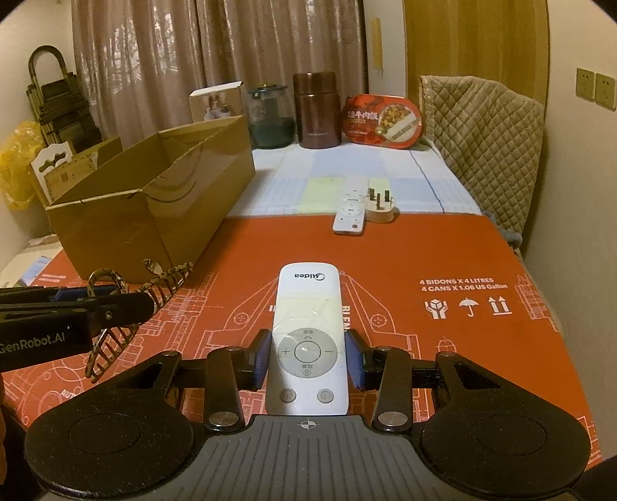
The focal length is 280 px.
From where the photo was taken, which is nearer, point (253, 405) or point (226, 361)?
point (226, 361)

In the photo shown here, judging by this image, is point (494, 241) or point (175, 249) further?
point (494, 241)

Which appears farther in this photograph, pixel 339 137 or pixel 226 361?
pixel 339 137

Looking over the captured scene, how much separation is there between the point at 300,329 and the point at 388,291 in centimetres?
17.0

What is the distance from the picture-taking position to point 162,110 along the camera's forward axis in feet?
4.766

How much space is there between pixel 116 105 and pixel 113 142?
67.9 centimetres

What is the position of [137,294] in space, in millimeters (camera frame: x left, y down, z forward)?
(105, 17, 155)

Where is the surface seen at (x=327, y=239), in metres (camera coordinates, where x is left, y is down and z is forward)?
(-0.026, -0.036, 0.374)

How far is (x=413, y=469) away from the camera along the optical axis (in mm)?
41

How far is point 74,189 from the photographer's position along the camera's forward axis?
32.4 cm

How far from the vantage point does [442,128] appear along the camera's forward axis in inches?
25.60

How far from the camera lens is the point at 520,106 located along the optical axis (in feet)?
1.836

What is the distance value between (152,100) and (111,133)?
44.8 centimetres

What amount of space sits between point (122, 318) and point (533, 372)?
32.0 cm

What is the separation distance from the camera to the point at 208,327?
27.2 centimetres

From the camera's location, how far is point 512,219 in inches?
29.56

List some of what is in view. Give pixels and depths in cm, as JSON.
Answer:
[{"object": "white remote control", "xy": [307, 339], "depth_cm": 14.0}]

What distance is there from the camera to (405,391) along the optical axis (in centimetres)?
6.7
